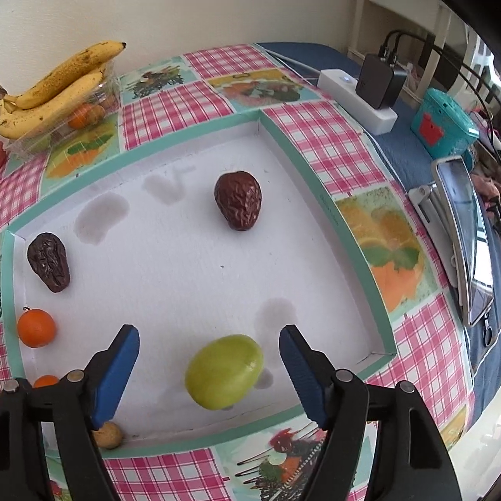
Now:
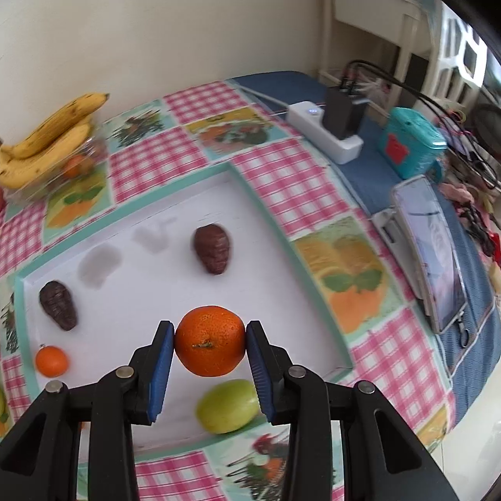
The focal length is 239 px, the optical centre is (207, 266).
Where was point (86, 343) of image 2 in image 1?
[78, 307]
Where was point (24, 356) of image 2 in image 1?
[7, 321]
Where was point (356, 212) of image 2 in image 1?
[393, 184]
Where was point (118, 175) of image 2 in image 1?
[130, 123]
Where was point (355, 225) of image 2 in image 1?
[392, 197]
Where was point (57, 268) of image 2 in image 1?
[52, 221]
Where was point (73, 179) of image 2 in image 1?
[80, 130]
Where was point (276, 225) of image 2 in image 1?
[314, 181]
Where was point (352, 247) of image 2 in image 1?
[390, 219]
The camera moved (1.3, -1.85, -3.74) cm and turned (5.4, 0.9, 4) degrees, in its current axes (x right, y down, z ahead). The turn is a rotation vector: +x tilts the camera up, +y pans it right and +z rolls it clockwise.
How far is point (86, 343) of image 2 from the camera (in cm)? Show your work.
Match in image 1: (78, 307)
Lens distortion: too large to triangulate
Depth by eye ≈ 21.0 cm
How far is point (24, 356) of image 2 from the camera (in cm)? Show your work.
Match in image 1: (7, 321)
Lens distortion: too large to triangulate
Depth by eye ≈ 18.7 cm
